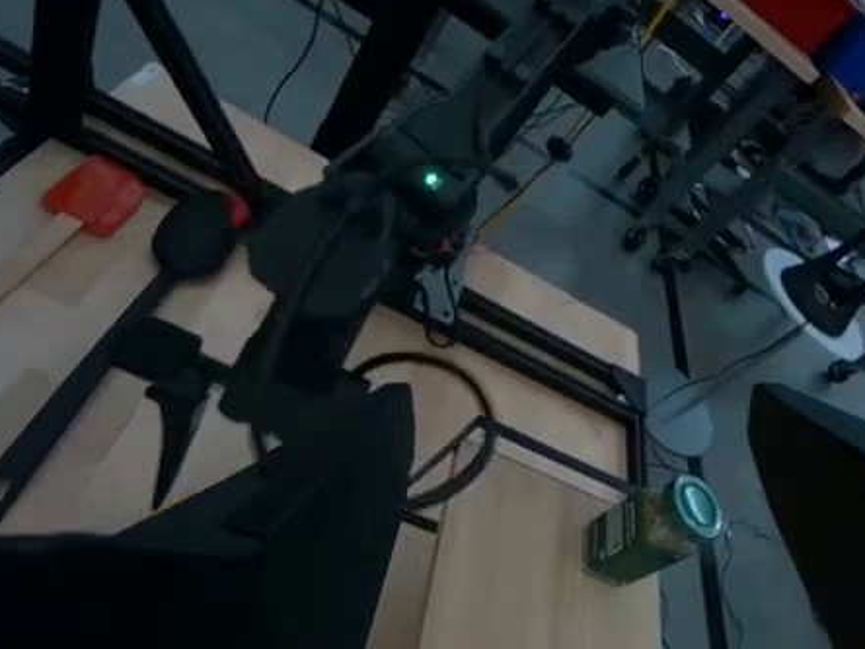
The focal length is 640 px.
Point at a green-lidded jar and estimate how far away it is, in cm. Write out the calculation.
Location: (661, 521)
Endpoints: (632, 496), (667, 565)
Apparent size = sqrt((667 - 632)**2 + (565 - 496)**2) = 77 px
Real size ~ 5.2 cm
Distance from the camera = focal length * real size / apparent size = 640 * 5.2 / 77 = 43.2 cm
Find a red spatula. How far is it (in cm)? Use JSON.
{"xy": [88, 193], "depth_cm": 59.6}
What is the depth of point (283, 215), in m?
0.31
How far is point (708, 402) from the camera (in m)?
2.40
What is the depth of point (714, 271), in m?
3.04
